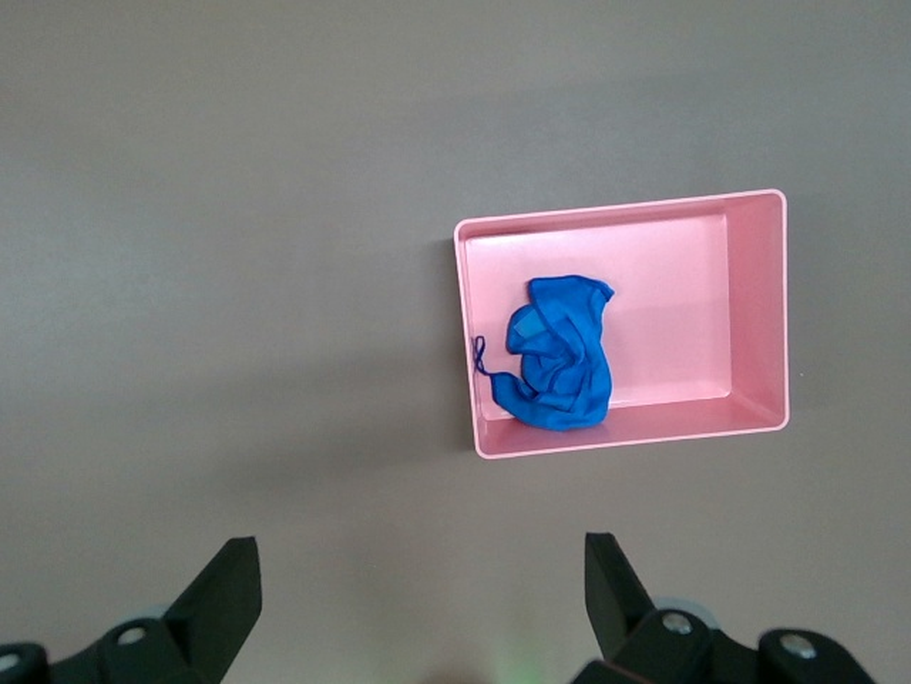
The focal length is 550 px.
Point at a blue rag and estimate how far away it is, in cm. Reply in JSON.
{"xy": [561, 392], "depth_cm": 60.8}
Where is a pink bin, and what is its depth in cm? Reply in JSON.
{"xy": [693, 267], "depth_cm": 63.5}
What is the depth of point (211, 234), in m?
0.633
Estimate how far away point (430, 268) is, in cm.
63.8
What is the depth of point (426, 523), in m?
0.687
